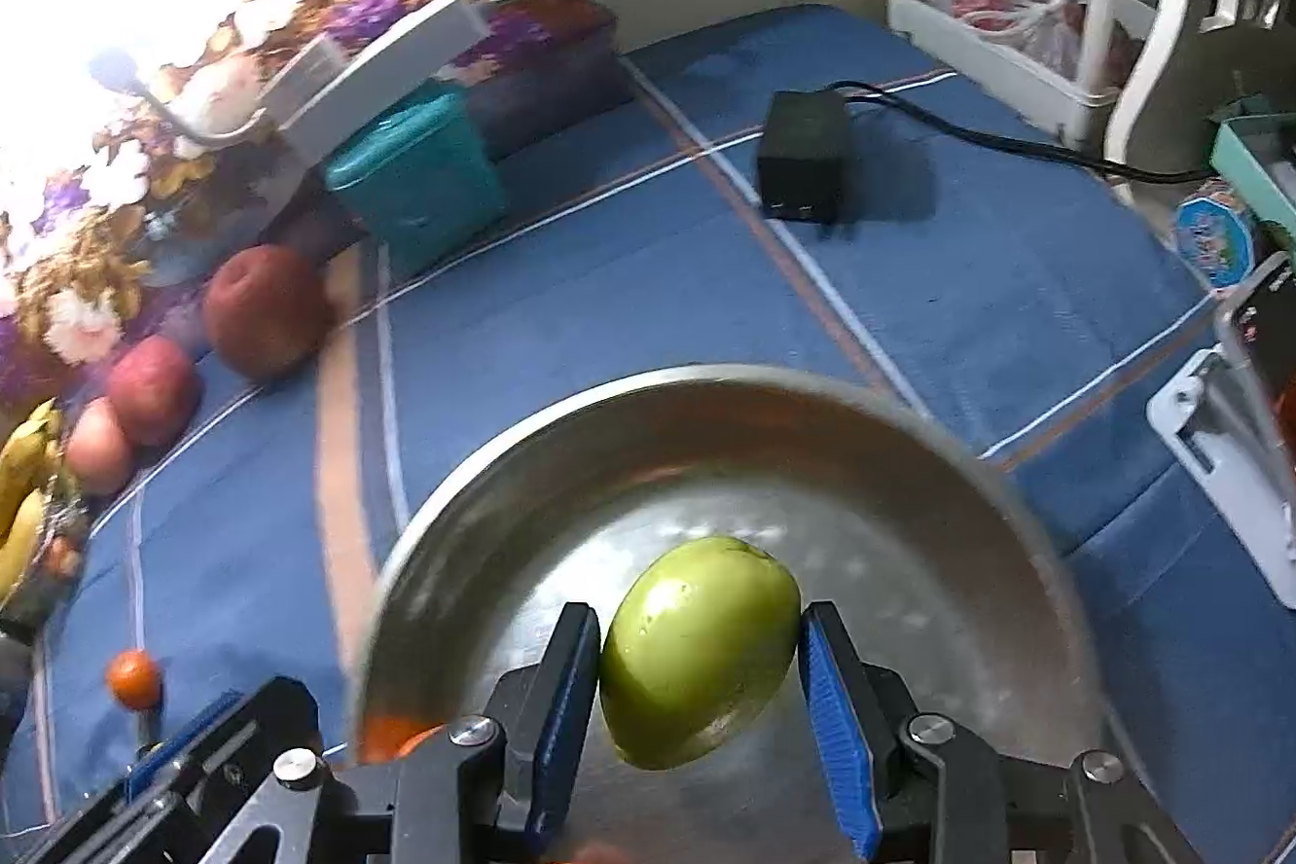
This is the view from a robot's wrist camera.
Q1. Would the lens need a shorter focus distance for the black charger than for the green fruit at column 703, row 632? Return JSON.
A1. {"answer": "no"}

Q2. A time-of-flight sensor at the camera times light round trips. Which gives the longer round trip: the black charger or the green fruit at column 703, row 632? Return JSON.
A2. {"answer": "the black charger"}

